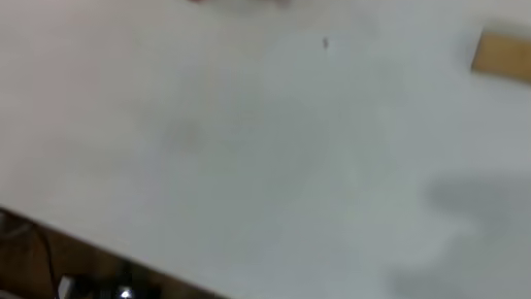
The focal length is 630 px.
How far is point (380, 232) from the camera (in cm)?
55.8
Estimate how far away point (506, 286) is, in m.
0.544
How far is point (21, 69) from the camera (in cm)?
60.3
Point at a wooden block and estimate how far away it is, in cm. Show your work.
Pixel: (526, 60)
Edge pixels: (511, 76), (520, 38)
Apparent size = sqrt((520 - 511)^2 + (76 - 38)^2) = 39 px
Real size: about 3.2 cm
Depth = focal length * real size / apparent size = 630 * 3.2 / 39 = 51.7 cm
